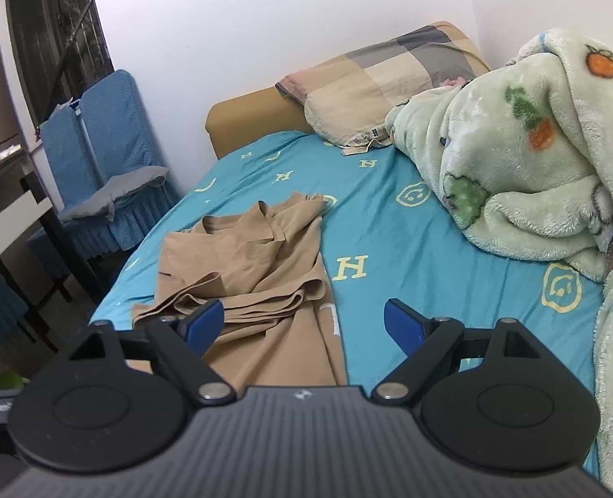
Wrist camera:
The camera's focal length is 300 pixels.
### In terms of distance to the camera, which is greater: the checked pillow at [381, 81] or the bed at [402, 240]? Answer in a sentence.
Between the checked pillow at [381, 81] and the bed at [402, 240], the greater distance from the camera belongs to the checked pillow.

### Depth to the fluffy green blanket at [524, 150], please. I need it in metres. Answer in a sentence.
From where the picture was taken, the fluffy green blanket at [524, 150] is about 0.262 m away.

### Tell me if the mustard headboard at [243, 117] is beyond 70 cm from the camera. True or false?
true

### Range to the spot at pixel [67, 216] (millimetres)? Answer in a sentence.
Measured from the camera, the spot at pixel [67, 216] is 949 mm away.

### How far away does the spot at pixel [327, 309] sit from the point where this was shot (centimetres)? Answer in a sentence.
From the viewpoint of this photo, the spot at pixel [327, 309] is 32.2 cm away.

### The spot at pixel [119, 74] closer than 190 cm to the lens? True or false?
true

